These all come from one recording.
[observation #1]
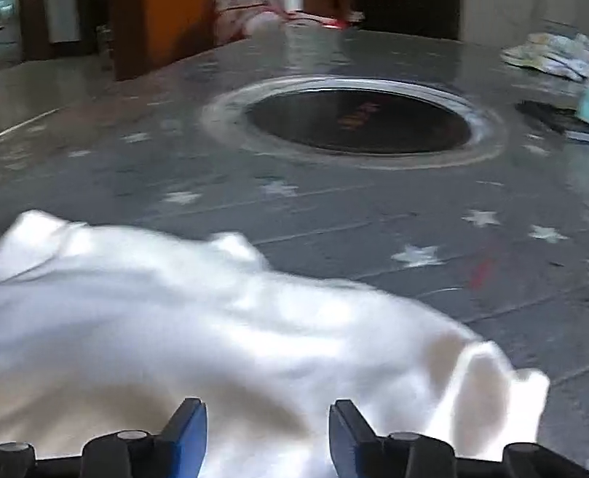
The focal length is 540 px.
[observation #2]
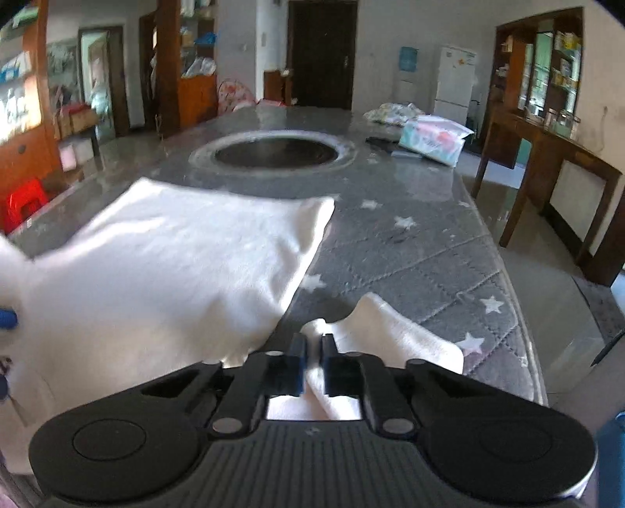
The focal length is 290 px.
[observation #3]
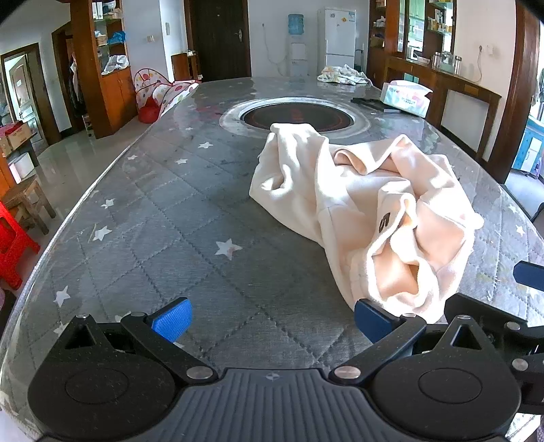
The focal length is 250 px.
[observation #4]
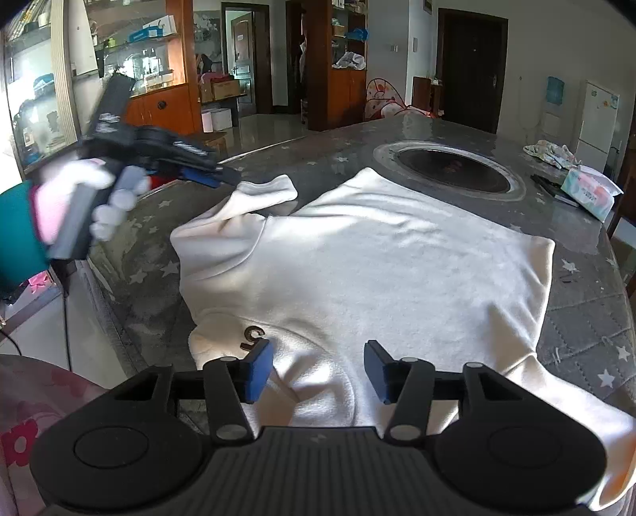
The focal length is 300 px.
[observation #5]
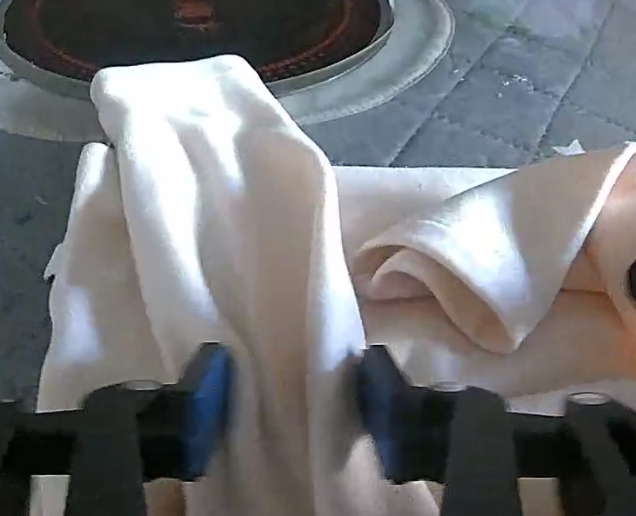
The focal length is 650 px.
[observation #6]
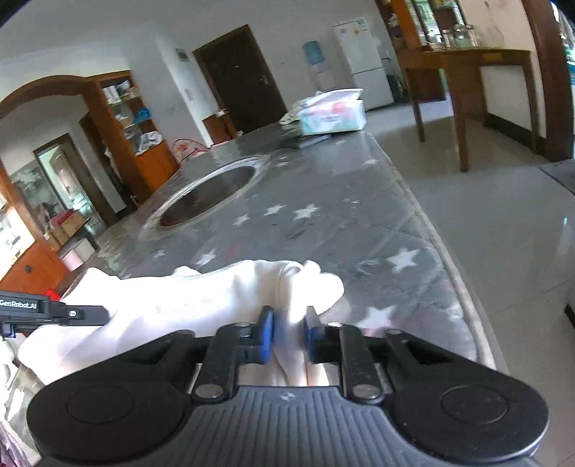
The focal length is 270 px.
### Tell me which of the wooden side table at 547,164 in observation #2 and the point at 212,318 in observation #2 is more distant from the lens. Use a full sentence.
The wooden side table at 547,164 in observation #2 is more distant.

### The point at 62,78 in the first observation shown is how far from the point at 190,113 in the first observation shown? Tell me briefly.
Close to 3726 mm.

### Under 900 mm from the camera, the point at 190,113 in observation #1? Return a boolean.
true

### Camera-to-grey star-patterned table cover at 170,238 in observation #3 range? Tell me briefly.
About 234 mm from the camera.

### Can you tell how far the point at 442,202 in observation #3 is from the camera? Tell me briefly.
The point at 442,202 in observation #3 sits about 191 mm away.

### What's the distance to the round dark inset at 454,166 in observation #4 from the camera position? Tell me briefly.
Around 513 mm.

